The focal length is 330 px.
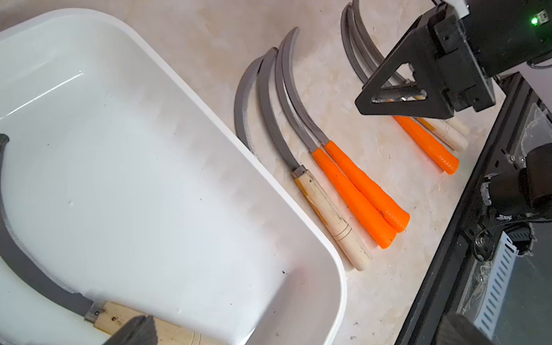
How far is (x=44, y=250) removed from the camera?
291mm

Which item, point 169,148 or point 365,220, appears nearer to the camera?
point 169,148

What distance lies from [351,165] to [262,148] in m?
0.119

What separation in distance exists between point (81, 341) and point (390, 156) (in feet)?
1.322

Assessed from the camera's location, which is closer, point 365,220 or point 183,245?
point 183,245

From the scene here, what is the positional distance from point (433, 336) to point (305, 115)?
0.311 meters

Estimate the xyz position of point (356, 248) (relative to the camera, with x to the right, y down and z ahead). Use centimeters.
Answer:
(9.5, 8.2, 38.9)

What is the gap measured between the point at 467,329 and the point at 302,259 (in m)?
0.270

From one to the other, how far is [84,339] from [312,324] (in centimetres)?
19.1

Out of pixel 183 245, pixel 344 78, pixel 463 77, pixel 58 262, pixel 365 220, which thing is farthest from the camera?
pixel 344 78

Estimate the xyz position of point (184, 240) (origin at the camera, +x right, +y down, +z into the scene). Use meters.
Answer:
(-0.088, 0.061, 0.336)

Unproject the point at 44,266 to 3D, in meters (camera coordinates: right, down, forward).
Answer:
(-0.189, 0.071, 0.290)

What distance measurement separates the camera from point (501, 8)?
20.6 cm

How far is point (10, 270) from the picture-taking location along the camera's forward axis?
0.920 feet

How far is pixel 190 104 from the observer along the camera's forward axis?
0.305 meters

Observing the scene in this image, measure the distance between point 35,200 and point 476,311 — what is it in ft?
1.755

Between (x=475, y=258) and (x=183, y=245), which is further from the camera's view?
(x=475, y=258)

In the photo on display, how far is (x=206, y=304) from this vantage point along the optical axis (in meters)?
0.331

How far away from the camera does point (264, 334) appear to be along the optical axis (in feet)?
1.129

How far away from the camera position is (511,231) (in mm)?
521

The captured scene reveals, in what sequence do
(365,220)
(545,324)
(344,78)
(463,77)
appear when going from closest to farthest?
(463,77) → (365,220) → (344,78) → (545,324)

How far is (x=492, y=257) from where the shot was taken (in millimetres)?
496

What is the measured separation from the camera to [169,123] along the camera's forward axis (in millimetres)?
338
